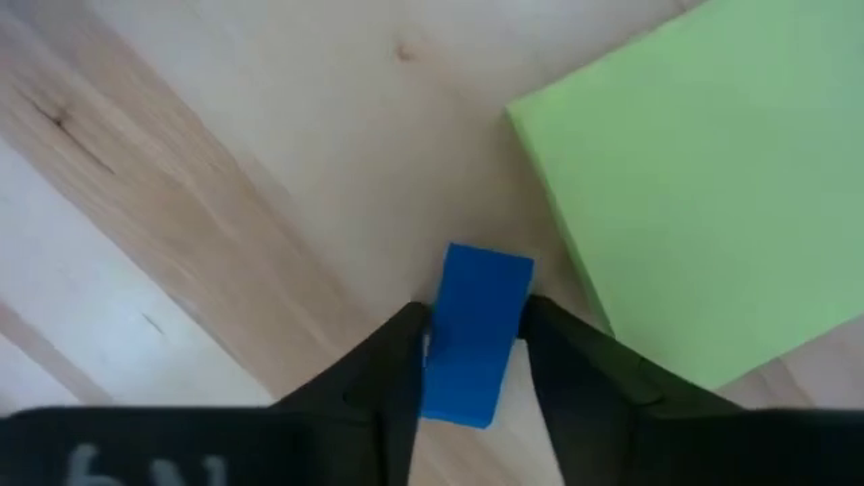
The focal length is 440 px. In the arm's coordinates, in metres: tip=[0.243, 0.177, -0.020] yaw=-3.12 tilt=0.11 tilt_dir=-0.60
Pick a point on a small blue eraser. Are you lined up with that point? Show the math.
Small blue eraser: at (475, 317)
Spot straight below the gripper: (476, 322)
Error right in the image ≈ -0.001 m
Error up in the image ≈ 0.007 m
Image right, in the arm's axes = (cos(yaw), sin(yaw)) = (cos(-3.12), sin(-3.12)) = (-1.000, -0.022)
Image up, in the arm's axes = (-sin(yaw), cos(yaw)) = (0.022, -1.000)
Move = error right * image right + error up * image up = -0.001 * (-1.000, -0.022) + 0.007 * (0.022, -1.000) = (0.001, -0.007) m
New position = tip + move = (0.243, 0.177) + (0.001, -0.007) = (0.244, 0.170) m
Distance to move = sqrt(0.001^2 + (-0.007)^2) = 0.007 m
Lined up (within 0.02 m)? 0.007 < 0.02, so yes
